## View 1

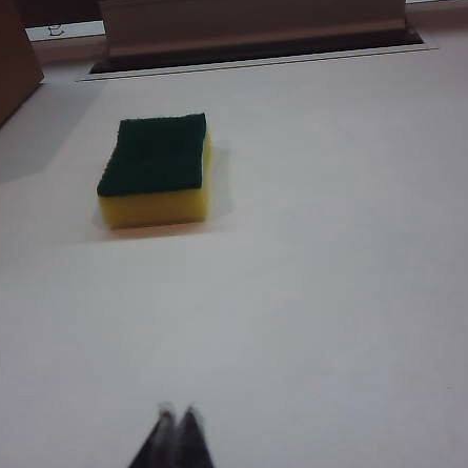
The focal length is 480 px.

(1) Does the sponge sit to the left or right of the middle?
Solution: left
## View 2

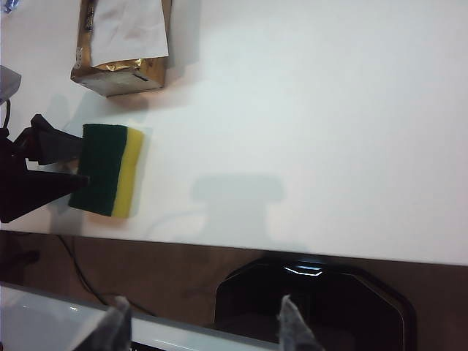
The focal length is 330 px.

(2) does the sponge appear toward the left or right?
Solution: left
